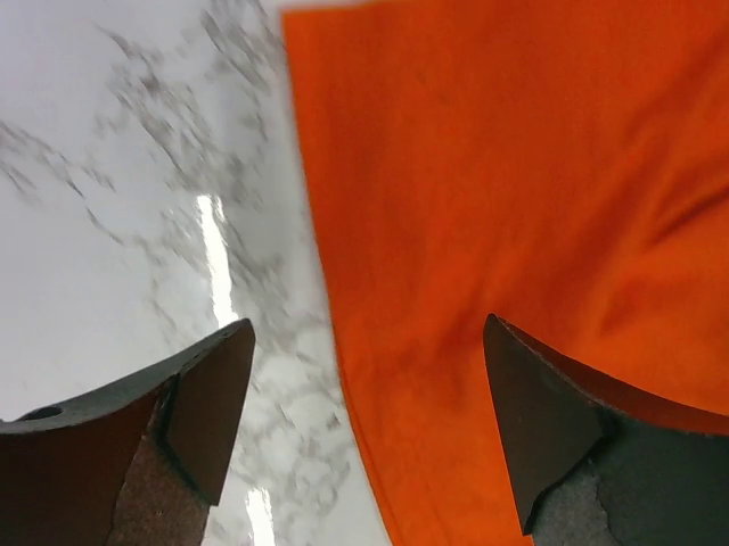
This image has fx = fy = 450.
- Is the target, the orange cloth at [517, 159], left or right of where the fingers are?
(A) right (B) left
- (A) right
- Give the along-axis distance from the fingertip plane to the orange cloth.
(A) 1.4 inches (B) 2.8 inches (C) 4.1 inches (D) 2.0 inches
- (B) 2.8 inches
